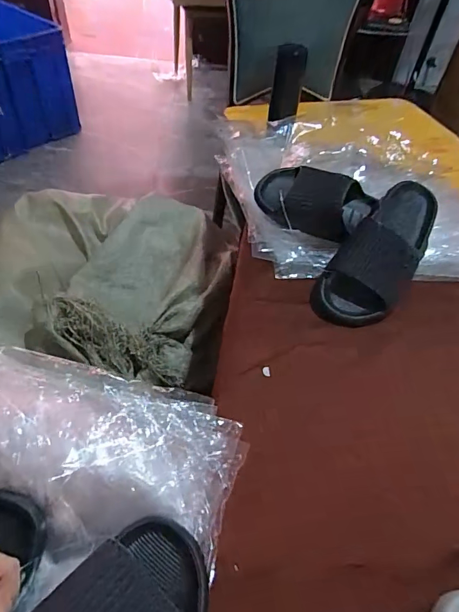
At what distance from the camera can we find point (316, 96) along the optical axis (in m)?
1.13

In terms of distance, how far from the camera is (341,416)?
0.47 metres

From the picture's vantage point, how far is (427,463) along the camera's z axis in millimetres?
446

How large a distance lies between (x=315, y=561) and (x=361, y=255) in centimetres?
36.9

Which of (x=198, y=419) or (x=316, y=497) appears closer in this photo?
(x=198, y=419)

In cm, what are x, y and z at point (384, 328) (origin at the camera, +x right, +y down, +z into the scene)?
(21.6, 3.2, 55.6)

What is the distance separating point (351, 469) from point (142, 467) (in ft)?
0.74

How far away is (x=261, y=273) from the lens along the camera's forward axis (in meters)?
0.60

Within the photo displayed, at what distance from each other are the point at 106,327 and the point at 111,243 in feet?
0.91

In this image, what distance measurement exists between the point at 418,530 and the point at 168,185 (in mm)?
1590

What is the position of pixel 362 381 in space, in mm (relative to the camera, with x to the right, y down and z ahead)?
(167, 95, 501)

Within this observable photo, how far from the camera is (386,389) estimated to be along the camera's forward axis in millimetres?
499

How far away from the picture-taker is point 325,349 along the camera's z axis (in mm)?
525

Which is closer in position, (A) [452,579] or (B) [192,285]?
(A) [452,579]

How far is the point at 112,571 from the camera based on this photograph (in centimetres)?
29.2

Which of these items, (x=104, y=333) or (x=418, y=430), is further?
(x=104, y=333)

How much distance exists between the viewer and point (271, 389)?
0.49 m

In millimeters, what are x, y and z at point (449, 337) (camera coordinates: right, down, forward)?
(312, 44, 564)

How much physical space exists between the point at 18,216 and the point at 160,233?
1.070 feet

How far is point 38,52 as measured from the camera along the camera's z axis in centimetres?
166.4

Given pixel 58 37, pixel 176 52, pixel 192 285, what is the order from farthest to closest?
pixel 176 52 → pixel 58 37 → pixel 192 285

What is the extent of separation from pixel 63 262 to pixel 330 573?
791mm

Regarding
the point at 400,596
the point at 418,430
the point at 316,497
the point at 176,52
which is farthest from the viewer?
the point at 176,52
